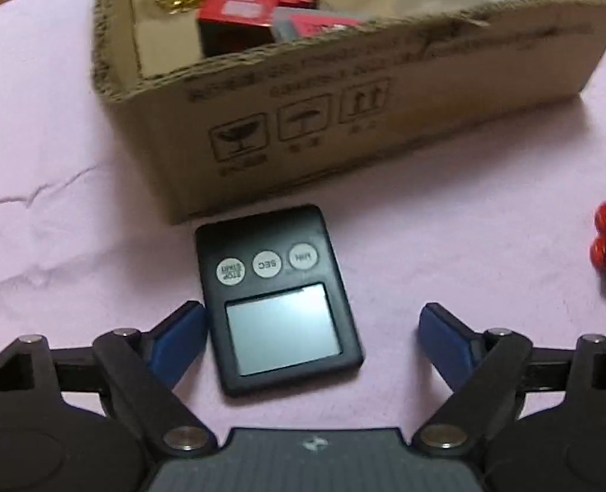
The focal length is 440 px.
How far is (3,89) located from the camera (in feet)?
0.708

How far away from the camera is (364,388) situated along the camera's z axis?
0.495ft

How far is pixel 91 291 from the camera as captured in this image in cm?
16.4

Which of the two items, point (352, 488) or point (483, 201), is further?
point (483, 201)

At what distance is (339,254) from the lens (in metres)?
0.174

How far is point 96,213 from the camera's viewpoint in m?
0.179

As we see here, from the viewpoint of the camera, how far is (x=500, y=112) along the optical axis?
197mm

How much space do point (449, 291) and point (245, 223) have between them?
0.085 meters

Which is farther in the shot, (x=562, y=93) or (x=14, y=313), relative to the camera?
(x=562, y=93)

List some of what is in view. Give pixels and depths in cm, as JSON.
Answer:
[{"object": "black digital timer", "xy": [282, 299], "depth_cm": 15.6}, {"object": "red toy truck", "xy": [250, 9], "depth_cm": 17.7}, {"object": "cardboard box", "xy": [379, 106], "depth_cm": 15.8}]

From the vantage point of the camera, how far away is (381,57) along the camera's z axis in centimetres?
13.5

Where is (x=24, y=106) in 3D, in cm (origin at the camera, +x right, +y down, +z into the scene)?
(-16.4, -7.7, 20.8)

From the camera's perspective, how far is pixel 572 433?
0.056m

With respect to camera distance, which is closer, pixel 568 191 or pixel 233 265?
pixel 233 265

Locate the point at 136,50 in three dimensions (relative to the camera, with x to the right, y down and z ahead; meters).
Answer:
(-0.089, -0.102, 0.202)

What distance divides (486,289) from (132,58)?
0.599 ft

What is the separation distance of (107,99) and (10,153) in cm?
13.3

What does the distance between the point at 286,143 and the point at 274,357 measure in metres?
0.077
